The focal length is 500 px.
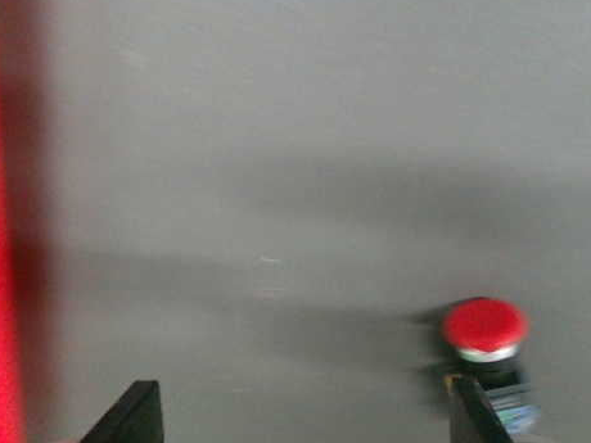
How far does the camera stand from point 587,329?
271 mm

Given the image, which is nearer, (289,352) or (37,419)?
(289,352)

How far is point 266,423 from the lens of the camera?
0.994 ft

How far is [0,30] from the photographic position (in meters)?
0.231

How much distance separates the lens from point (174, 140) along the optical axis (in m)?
0.246

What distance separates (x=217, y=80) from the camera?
23.5 centimetres

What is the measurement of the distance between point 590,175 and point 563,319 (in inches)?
3.32

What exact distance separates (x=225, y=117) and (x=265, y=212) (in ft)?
0.167

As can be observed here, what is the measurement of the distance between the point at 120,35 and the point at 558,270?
0.817 ft

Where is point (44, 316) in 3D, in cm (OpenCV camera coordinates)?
(-13.6, 5.2, 28.2)

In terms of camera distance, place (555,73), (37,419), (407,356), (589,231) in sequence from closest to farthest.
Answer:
(555,73) < (589,231) < (407,356) < (37,419)

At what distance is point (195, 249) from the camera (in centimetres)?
26.5

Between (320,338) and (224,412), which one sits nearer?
(320,338)

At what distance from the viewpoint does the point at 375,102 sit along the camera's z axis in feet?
0.769

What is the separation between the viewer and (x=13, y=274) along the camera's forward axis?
27.4 centimetres

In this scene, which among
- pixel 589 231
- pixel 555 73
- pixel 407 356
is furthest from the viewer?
pixel 407 356

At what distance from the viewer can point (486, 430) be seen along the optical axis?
11.4cm

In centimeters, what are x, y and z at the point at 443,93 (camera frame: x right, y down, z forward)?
(7.0, -6.1, 23.1)

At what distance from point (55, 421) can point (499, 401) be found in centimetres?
25.7

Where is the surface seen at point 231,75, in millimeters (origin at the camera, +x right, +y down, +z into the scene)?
(-29, -68, 234)

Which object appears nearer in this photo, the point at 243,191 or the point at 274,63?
the point at 274,63

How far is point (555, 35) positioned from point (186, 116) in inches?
6.93

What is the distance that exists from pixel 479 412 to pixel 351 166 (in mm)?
147
